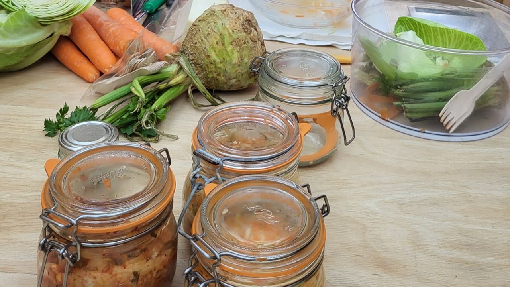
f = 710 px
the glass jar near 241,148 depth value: 57.6 centimetres
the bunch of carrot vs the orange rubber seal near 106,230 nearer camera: the orange rubber seal
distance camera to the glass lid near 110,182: 53.2 centimetres
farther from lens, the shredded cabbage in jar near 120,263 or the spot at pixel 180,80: the spot at pixel 180,80
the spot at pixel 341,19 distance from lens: 114.0 centimetres
